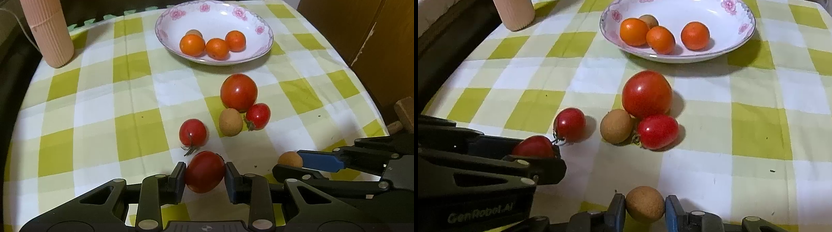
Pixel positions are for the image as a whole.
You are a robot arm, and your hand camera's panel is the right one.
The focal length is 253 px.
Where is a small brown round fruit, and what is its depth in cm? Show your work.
Location: (644, 204)
Edge pixels: (644, 185), (644, 222)
Size in the image = 222 − 185 = 37 px
Actual size ≈ 2.1 cm
Depth = focal length × actual size / size in the image = 253 × 2.1 / 37 = 14.4 cm
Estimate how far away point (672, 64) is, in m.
0.266
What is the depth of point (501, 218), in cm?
9.1
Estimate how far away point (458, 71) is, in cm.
30.9
